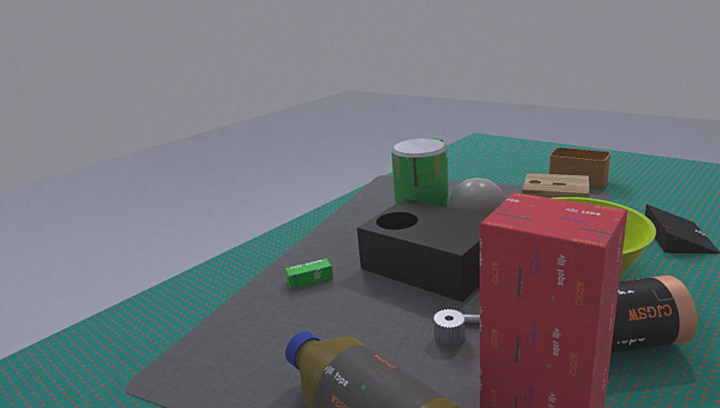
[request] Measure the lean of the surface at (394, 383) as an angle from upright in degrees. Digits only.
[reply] 87
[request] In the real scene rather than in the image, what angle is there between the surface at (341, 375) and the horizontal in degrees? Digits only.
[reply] 29
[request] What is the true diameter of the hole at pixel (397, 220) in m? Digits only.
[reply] 0.049
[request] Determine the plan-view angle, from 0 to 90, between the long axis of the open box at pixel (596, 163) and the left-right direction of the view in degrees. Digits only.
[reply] 35
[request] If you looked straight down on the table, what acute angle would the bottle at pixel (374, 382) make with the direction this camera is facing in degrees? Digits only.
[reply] 39
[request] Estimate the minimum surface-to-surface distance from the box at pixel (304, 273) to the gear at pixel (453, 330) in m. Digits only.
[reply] 0.155
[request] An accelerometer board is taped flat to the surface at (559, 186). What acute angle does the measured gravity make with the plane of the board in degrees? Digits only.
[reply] 88
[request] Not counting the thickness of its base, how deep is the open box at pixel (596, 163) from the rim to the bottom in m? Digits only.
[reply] 0.045
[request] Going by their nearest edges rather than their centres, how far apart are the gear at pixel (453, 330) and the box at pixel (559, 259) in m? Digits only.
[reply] 0.052
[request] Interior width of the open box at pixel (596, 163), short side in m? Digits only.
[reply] 0.044
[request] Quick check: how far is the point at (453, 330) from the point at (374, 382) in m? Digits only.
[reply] 0.136
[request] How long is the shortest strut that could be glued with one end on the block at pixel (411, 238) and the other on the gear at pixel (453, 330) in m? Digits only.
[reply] 0.048
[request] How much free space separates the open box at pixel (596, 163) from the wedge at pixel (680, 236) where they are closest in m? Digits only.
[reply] 0.117
